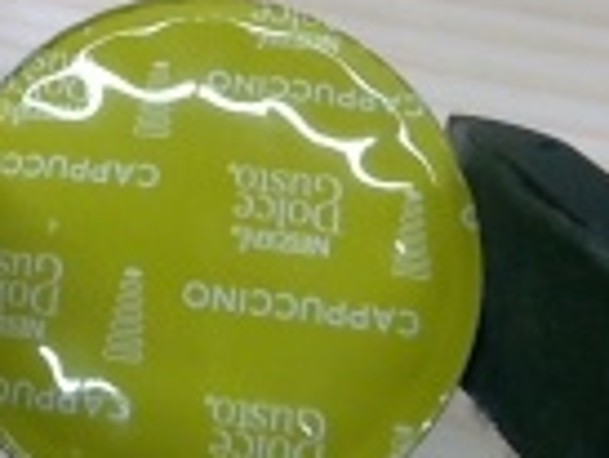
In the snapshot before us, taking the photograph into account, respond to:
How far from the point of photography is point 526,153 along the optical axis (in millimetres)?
95

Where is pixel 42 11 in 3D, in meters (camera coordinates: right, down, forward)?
(-0.058, -0.048, 0.205)

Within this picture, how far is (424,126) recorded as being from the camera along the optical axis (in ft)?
0.297

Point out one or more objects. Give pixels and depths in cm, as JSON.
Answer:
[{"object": "round foil-topped capsule", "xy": [202, 260], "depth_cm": 8.6}]

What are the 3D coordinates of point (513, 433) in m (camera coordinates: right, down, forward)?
(0.018, 0.018, 0.093)

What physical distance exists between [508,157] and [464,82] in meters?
0.118

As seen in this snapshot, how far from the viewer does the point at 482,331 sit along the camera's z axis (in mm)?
96

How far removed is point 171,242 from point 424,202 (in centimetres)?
2.3

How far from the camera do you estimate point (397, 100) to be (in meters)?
0.090

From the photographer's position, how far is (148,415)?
8.5 cm

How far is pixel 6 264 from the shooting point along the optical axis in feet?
0.277

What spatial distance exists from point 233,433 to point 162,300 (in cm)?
1.3

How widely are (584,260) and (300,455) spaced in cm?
2.8

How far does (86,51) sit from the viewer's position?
0.281ft

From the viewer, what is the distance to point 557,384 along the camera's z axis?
0.281ft
